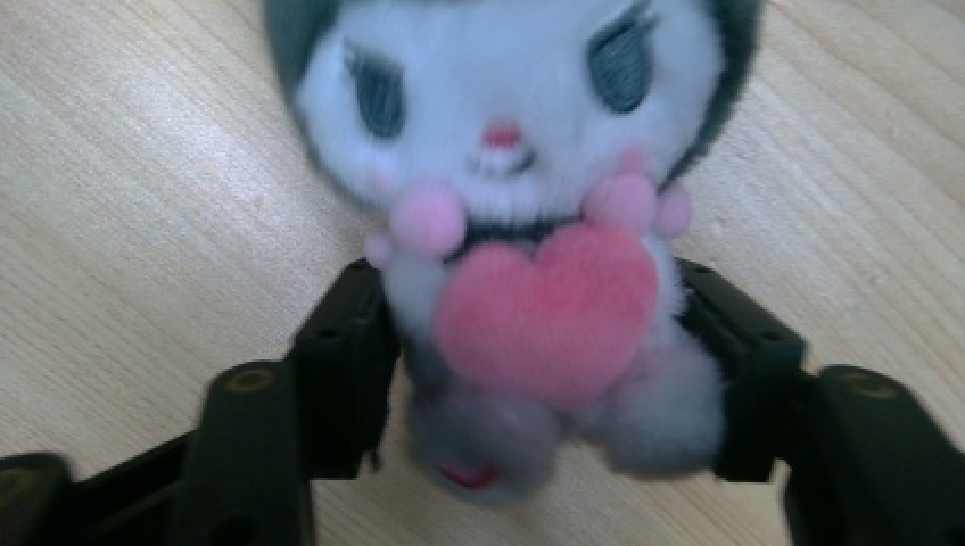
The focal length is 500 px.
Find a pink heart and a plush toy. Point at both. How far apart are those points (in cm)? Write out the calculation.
Pink heart: pixel (540, 321), depth ≈ 6.8 cm
Plush toy: pixel (510, 119), depth ≈ 6.9 cm
Gap across the image ≈ 2.8 cm
Depth gap = 6.9 - 6.8 = 0.1 cm
Straight-line distance = sqrt(gap across the image^2 + depth gap^2) = sqrt(2.8^2 + 0.1^2) = 2.8 cm
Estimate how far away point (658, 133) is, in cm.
7.1
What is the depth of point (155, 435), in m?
0.118
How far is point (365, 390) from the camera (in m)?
0.072
